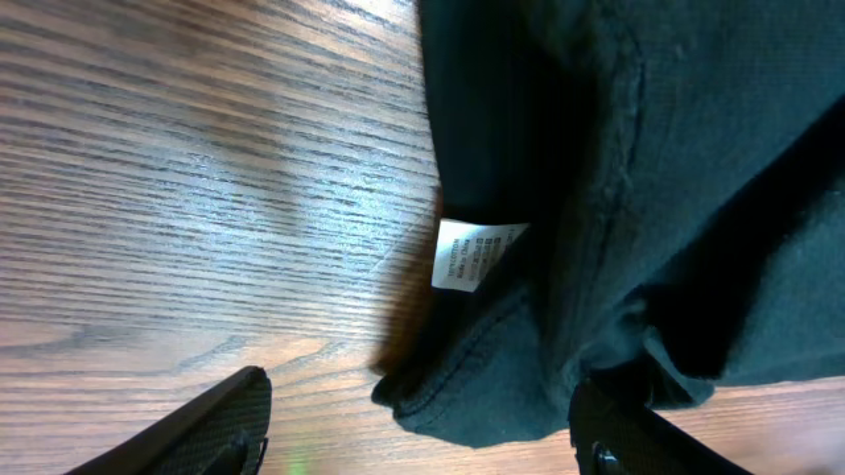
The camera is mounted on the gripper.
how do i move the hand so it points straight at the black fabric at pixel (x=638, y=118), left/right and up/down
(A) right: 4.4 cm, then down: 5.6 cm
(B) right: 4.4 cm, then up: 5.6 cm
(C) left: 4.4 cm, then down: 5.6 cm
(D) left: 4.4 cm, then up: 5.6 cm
B
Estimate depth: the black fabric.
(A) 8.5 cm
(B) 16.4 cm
A
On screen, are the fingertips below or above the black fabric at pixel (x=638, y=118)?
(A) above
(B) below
B
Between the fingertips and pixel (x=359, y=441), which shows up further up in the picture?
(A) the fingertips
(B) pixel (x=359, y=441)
A
